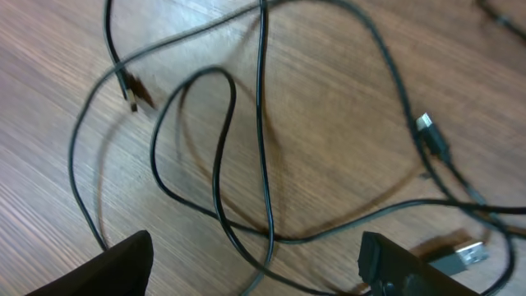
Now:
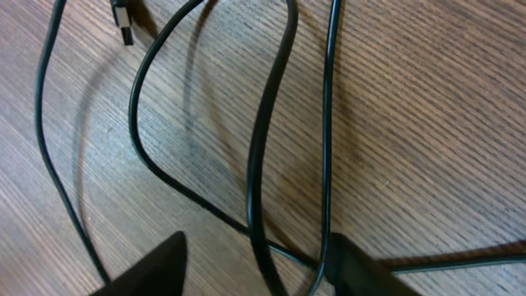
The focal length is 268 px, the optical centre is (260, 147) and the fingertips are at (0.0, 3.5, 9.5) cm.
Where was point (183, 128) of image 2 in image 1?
[174, 162]
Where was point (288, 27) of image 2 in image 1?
[233, 96]
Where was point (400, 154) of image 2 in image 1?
[307, 165]
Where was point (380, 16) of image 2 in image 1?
[284, 87]
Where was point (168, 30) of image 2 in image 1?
[166, 106]
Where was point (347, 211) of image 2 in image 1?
[282, 203]
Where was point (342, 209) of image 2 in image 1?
[279, 201]
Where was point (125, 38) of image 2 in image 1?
[133, 108]
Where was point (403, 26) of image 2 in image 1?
[297, 92]
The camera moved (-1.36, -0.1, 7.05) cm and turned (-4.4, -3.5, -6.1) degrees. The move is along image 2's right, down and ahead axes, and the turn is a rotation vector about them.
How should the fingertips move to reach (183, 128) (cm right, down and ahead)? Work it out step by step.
In image 1: (174, 162)
Lens distortion: small
Corrected for the turn = (174, 162) rotated by (4.4, 3.5, 6.1) degrees = (192, 133)
Parallax in x = 192 - 183 = 9 px, too small to triangulate
Estimated depth ~ 13.4 cm
Right of the camera = (x - centre x) * depth / focal length = (183 - 260) * 13.4 / 268 = -3.8 cm
Down from the camera = (y - centre y) * depth / focal length = (128 - 147) * 13.4 / 268 = -0.9 cm
Offset = (right, down, depth) - fingertips = (-3.8, -0.9, 13.4) - (0.0, 3.5, 9.5) = (-3.8, -4.4, 3.9) cm
Between the fingers? no
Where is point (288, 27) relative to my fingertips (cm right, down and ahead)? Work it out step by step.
In image 1: (233, 96)
Lens distortion: small
Corrected for the turn = (233, 96) rotated by (4.4, 3.5, 6.1) degrees = (256, 73)
Parallax in y = 73 - 27 = 46 px
Pixels from centre = 73 - 147 = -74 px
Depth = (focal length * move down - pixels from centre * move ahead) / parallax = (268 * (-0.1) - (-74) * 7.05) / 46 = (-26.8 - (-521.7)) / 46 = 494.9 / 46 = 10.8 cm
Right of the camera = (x - centre x) * depth / focal length = (288 - 260) * 10.8 / 268 = 1.1 cm
Down from the camera = (y - centre y) * depth / focal length = (27 - 147) * 10.8 / 268 = -4.8 cm
Offset = (right, down, depth) - fingertips = (1.1, -4.8, 10.8) - (0.0, 3.5, 9.5) = (1.1, -8.3, 1.3) cm
Between the fingers? no
